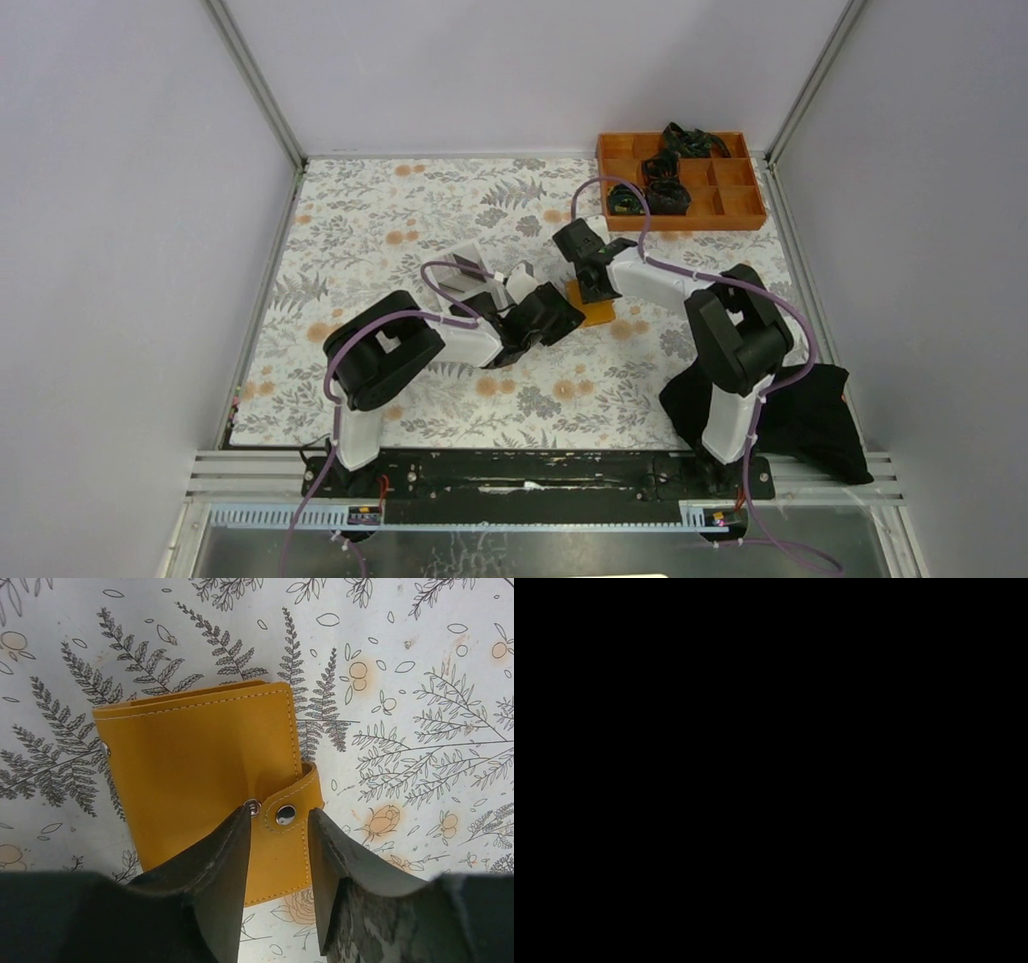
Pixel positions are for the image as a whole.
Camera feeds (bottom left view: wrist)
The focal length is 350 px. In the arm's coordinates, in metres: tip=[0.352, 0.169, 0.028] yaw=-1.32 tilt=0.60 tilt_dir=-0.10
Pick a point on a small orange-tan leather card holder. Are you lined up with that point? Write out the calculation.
Small orange-tan leather card holder: at (202, 770)
Spot straight below the gripper: (275, 809)
Error right in the picture ≈ -0.030 m
Error up in the picture ≈ 0.021 m
Picture right, in the arm's axes = (cos(yaw), sin(yaw)) = (cos(-1.32), sin(-1.32)) = (0.248, -0.969)
Picture up, in the arm's axes = (-sin(yaw), cos(yaw)) = (0.969, 0.248)
Move = error right × picture right + error up × picture up = -0.030 × (0.248, -0.969) + 0.021 × (0.969, 0.248) = (0.013, 0.034) m
Goal = tip + move = (0.352, 0.169) + (0.013, 0.034) = (0.365, 0.203) m
Length of the move = √(0.013² + 0.034²) = 0.036 m
Lined up (within 0.02 m)? 0.036 ≥ 0.02, so no
